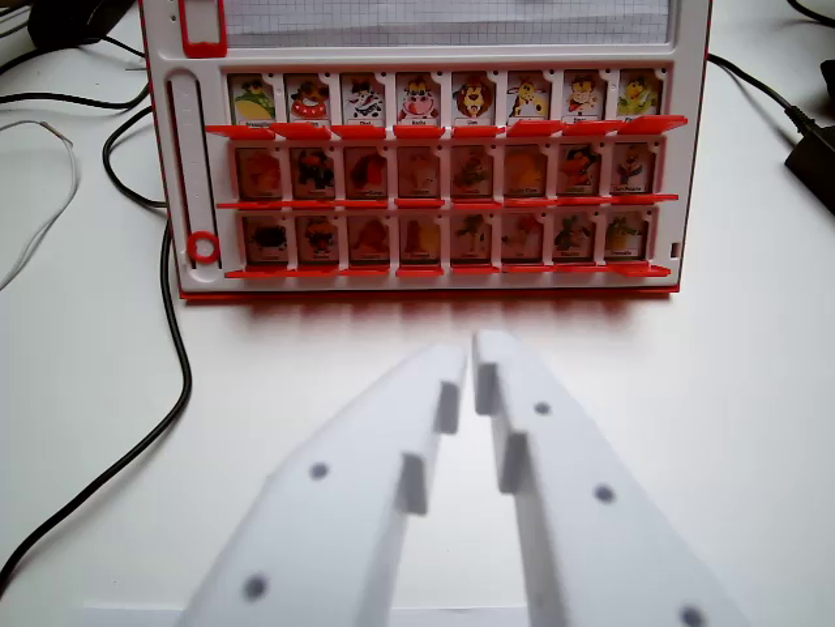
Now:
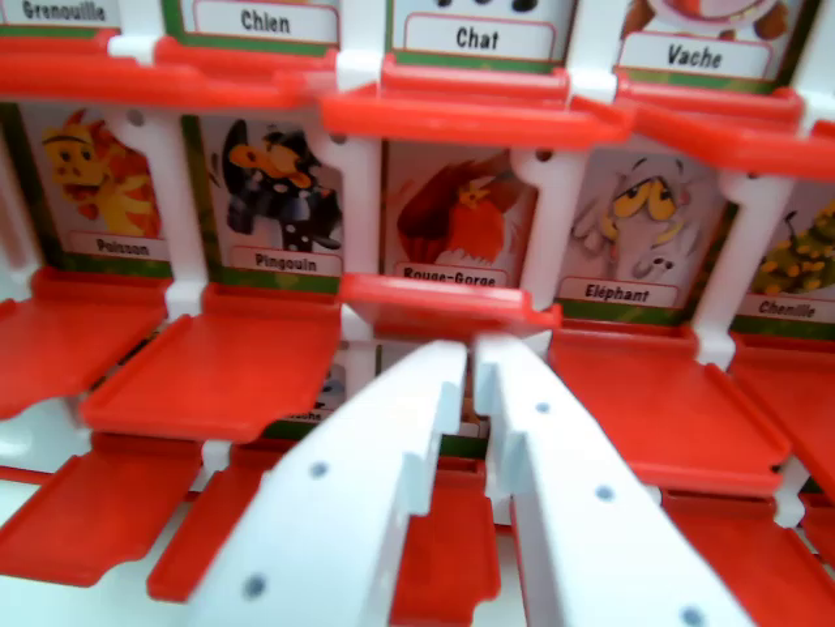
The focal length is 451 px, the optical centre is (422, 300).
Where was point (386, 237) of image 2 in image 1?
[346, 180]
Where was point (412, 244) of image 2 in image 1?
[355, 182]
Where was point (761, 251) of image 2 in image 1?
[449, 169]
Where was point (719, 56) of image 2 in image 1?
[424, 122]
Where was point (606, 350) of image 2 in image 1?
[414, 203]
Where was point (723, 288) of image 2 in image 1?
[443, 182]
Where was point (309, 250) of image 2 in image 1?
[323, 187]
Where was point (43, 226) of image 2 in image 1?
[238, 188]
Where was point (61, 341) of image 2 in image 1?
[257, 205]
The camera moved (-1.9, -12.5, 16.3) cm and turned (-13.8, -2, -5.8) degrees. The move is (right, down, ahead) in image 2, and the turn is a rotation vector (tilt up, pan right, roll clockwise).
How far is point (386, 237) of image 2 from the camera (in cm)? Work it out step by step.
Same point in image 1: (346, 180)
Lens distortion: small
With the camera's turn undone = (346, 180) rotated by (13.8, 2, 5.8) degrees = (375, 47)
Parallax in y = 47 - 237 = -190 px
Pixels from centre = 47 - 300 = -253 px
Depth = (focal length · move down - pixels from centre · move ahead) / parallax = (451 · (-12.5) - (-253) · 16.3) / (-190) = (-5637.5 - (-4123.9)) / (-190) = -1513.6 / (-190) = 8.0 cm
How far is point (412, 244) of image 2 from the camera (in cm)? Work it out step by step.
Same point in image 1: (355, 182)
Lens distortion: small
With the camera's turn undone = (355, 182) rotated by (13.8, 2, 5.8) degrees = (384, 50)
Parallax in y = 50 - 244 = -194 px
Pixels from centre = 50 - 300 = -250 px
Depth = (focal length · move down - pixels from centre · move ahead) / parallax = (451 · (-12.5) - (-250) · 16.3) / (-194) = (-5637.5 - (-4075)) / (-194) = -1562.5 / (-194) = 8.1 cm
